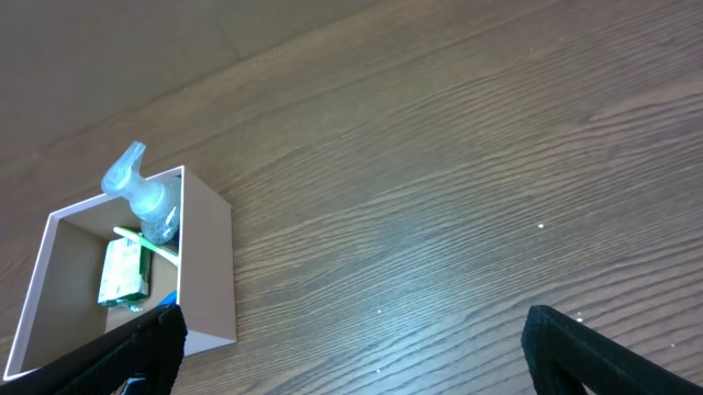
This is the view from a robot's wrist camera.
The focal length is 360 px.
(1) Along the viewing direction, how far away is point column 614, row 298? Roughly is fine.
Solution: About 33 cm.
(2) What's the distance from my viewpoint to point column 126, row 146? Roughly is fine.
Solution: About 63 cm.
(3) Compute the depth of point column 545, row 82 in camera coordinates. Roughly is fine.
Solution: About 46 cm.
